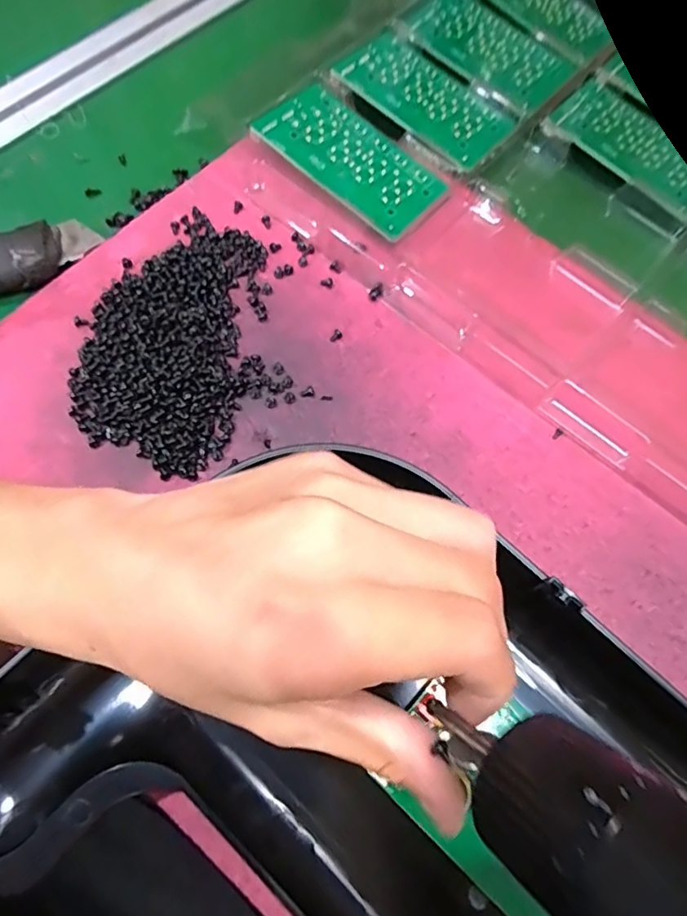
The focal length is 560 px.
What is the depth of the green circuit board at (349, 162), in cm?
31.6
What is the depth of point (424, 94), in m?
0.337
